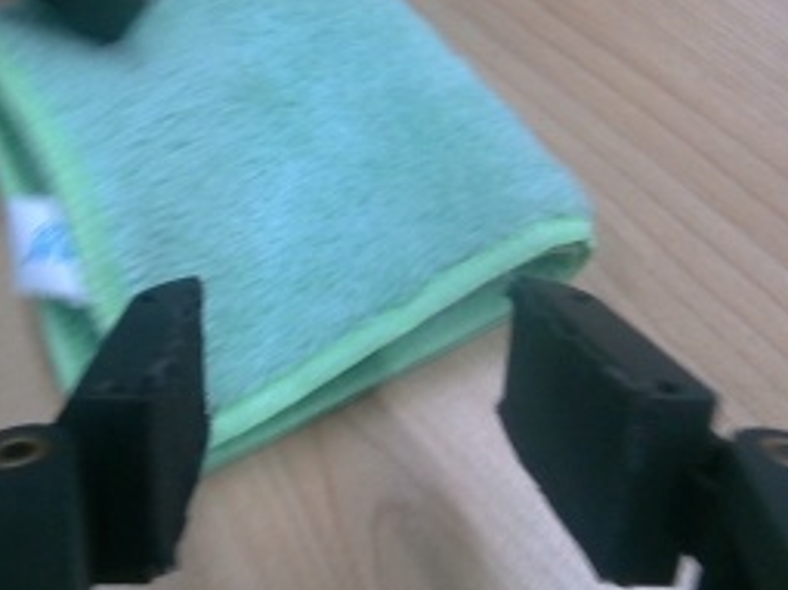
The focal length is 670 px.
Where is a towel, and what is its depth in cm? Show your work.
Position in the image: (270, 149)
Edge pixels: (74, 245), (507, 110)
Span in the image = sqrt((507 - 74)**2 + (245 - 110)**2) = 454 px
True span ~ 10.8 cm
Distance = focal length * true span / span in the image = 670 * 10.8 / 454 = 15.9 cm
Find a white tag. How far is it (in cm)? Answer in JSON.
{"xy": [47, 264], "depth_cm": 15.9}
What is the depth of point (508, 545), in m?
0.137
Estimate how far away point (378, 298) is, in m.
0.145
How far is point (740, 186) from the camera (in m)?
0.171
